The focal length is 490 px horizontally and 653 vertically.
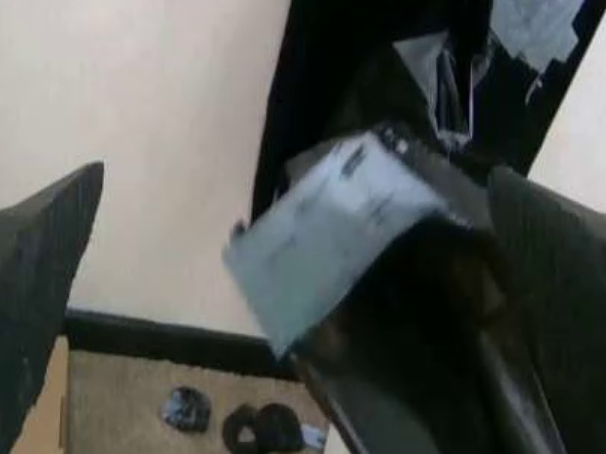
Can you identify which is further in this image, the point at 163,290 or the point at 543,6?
the point at 163,290

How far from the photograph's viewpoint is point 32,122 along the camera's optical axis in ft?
1.646

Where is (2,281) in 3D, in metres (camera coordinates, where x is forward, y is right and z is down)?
(0.079, -0.051, 0.007)

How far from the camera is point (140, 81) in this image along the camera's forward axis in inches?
19.92

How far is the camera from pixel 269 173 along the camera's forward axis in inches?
20.18

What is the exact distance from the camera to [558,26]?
41.9 cm

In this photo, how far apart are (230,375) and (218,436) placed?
7.7 centimetres

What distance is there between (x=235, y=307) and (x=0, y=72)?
0.356 meters

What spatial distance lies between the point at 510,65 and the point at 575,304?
0.378 m

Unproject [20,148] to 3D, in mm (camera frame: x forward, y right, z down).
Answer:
(511, -315, -65)

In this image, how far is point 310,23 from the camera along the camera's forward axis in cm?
46.1

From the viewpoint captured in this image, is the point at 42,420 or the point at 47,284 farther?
the point at 42,420

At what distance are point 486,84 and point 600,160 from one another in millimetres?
287

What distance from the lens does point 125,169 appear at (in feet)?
1.795

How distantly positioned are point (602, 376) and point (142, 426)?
59.7 cm

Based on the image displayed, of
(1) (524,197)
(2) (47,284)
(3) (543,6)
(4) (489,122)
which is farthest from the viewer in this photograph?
(4) (489,122)

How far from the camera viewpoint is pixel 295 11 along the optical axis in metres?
0.464

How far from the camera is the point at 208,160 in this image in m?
0.561

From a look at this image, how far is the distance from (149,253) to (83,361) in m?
0.150

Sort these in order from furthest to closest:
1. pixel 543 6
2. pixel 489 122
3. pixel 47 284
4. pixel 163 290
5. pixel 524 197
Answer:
pixel 163 290, pixel 489 122, pixel 543 6, pixel 524 197, pixel 47 284

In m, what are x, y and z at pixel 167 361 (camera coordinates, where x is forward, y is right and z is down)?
(0.674, -0.188, 0.140)

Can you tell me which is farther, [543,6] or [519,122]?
[519,122]

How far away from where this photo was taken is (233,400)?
0.679 meters
